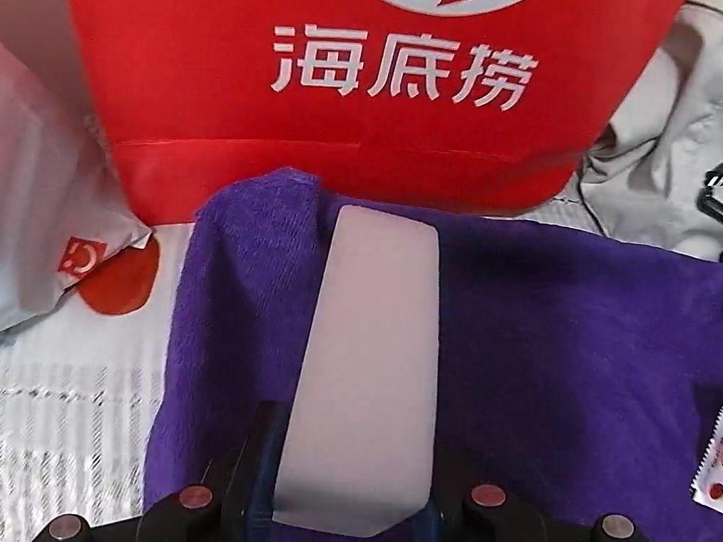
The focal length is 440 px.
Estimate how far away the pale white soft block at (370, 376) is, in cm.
9.2
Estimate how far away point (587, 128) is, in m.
0.17
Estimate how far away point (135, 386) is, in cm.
15.6
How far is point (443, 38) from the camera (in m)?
0.12
